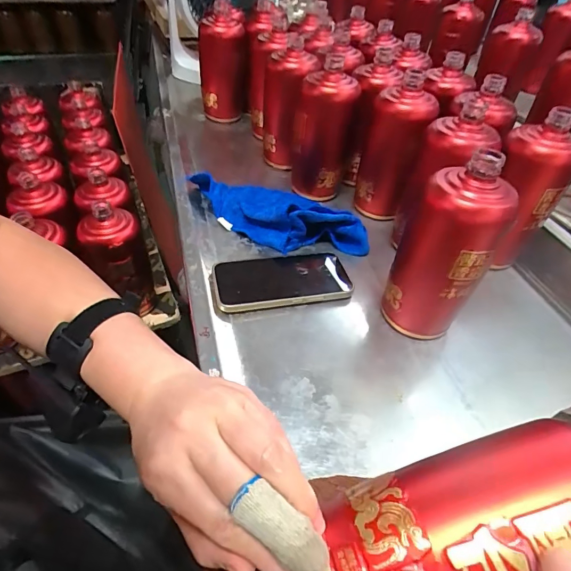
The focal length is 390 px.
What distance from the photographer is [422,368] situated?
0.39 metres

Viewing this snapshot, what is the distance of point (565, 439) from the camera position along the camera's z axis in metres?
0.21

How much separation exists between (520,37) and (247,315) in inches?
26.56

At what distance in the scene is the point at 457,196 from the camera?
320 mm

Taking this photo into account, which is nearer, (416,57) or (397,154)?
(397,154)

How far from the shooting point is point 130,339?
0.950ft

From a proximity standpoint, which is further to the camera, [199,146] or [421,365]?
[199,146]

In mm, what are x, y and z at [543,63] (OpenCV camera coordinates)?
(501, -432, 756)

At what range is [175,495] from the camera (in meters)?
0.19

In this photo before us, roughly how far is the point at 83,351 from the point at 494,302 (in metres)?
0.46

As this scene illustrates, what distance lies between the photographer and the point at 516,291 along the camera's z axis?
492 millimetres

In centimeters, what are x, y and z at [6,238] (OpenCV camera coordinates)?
(-23.2, -3.9, 31.9)

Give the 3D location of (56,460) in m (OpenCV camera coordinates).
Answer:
(-0.210, 0.160, 0.352)

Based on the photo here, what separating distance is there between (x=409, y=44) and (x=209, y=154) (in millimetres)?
383

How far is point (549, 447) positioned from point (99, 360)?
288mm

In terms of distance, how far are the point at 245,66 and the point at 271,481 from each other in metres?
0.66

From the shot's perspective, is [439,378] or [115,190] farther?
[115,190]

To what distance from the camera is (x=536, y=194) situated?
429mm

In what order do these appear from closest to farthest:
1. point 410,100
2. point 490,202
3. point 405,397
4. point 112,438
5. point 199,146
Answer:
1. point 490,202
2. point 405,397
3. point 112,438
4. point 410,100
5. point 199,146

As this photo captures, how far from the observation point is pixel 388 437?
0.33 meters

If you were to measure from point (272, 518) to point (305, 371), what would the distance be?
202 mm

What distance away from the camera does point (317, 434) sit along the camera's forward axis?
33.2cm

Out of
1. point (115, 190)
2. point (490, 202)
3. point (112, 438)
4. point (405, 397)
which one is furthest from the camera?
point (115, 190)
